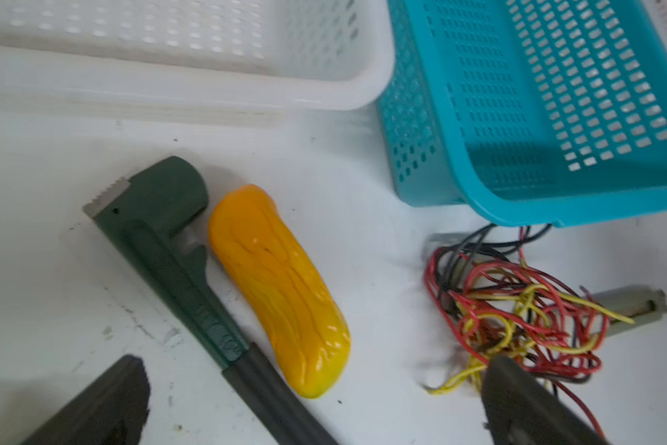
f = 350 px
Operator: Ignore everything else; how wide is the orange-yellow wrinkled grip?
Robot: 4.2 centimeters.
Operator: Find the distance between the blue basket and the camera.
Robot: 36.3 centimeters.
Operator: distance from camera to the orange-yellow wrinkled grip?
Robot: 19.1 centimeters.
